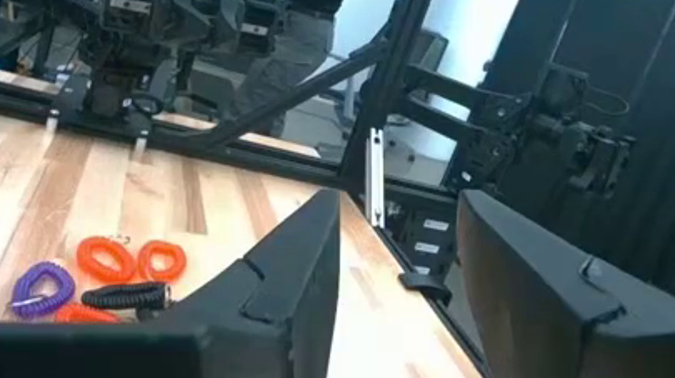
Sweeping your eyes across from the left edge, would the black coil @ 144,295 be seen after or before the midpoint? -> before
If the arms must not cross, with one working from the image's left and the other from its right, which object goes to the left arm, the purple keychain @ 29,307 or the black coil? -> the purple keychain
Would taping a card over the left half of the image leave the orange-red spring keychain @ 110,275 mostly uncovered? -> no
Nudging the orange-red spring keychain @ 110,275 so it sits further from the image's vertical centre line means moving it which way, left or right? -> left
